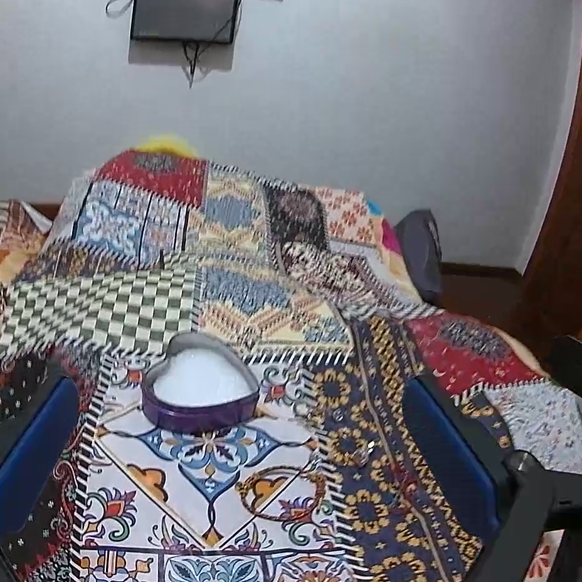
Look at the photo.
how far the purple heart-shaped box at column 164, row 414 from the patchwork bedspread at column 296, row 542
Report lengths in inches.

5.8 inches

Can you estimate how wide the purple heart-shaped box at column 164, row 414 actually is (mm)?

91 millimetres

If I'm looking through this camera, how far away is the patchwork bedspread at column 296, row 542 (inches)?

8.8 inches

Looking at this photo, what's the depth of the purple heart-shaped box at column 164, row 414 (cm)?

29.8 centimetres

